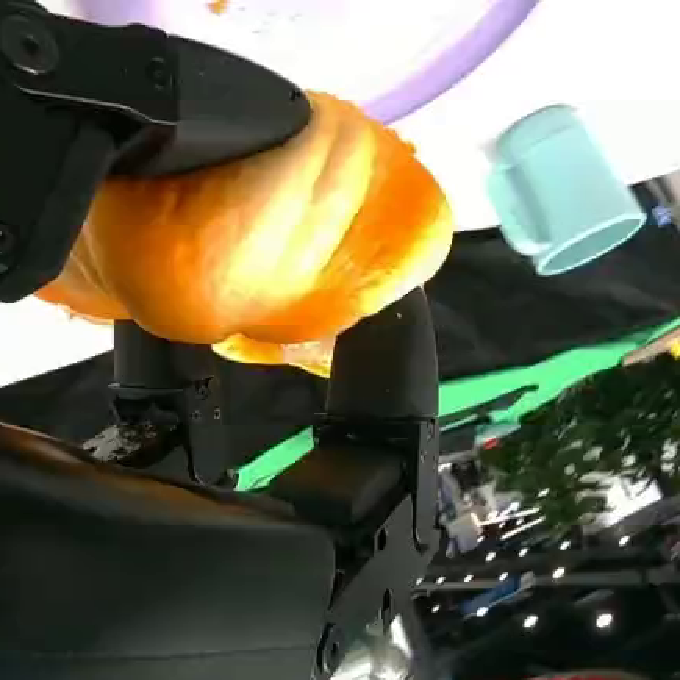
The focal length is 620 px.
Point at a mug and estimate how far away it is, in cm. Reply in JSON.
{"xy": [566, 210], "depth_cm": 39.8}
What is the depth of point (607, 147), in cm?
52.2
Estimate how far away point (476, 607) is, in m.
4.778
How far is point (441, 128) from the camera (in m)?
0.391
